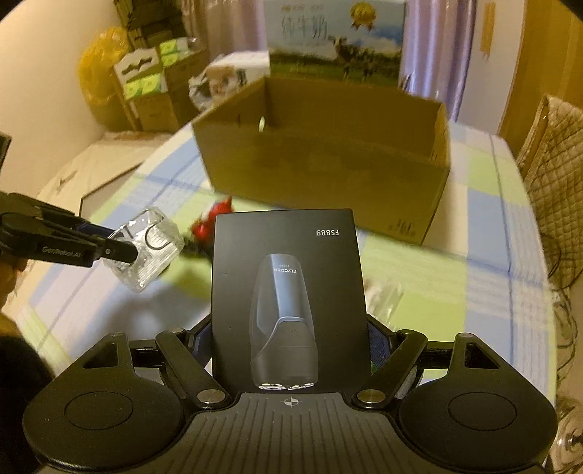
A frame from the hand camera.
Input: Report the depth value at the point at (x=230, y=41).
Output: 137 cm
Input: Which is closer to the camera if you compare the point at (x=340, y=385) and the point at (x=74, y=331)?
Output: the point at (x=340, y=385)
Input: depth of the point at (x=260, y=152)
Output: 33 cm
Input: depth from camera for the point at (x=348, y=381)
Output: 11 cm
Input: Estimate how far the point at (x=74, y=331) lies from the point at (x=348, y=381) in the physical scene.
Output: 38 cm
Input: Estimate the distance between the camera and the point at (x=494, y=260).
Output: 31 cm
